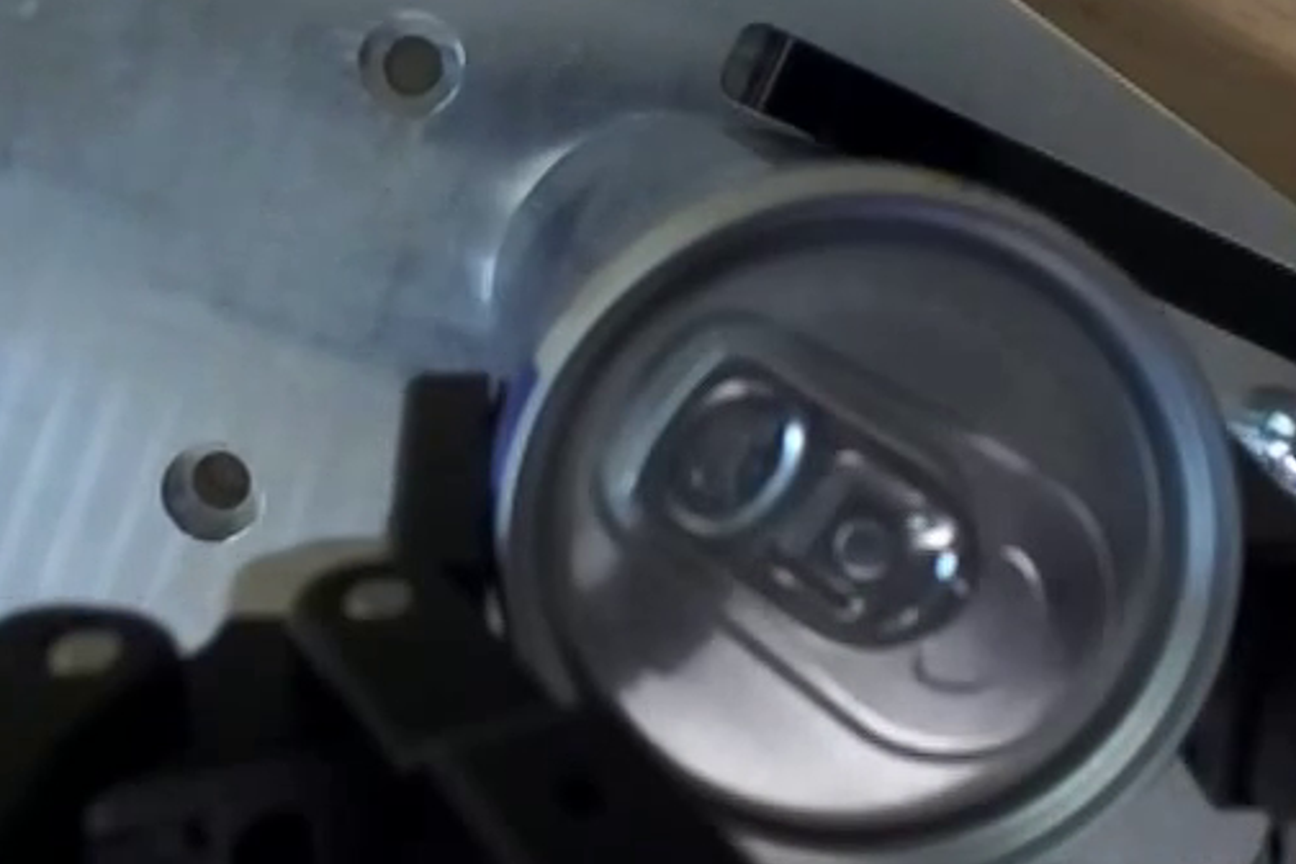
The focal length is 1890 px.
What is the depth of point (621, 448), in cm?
15.4
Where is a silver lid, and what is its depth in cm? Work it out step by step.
Pixel: (865, 513)
Edge pixels: (613, 260), (1154, 766)
Apparent size = √((1154 − 613)² + (766 − 260)²) = 741 px
Actual size ≈ 5.8 cm
Depth = focal length × actual size / apparent size = 1890 × 5.8 / 741 = 14.8 cm
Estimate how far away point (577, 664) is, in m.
0.15
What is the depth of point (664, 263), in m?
0.15
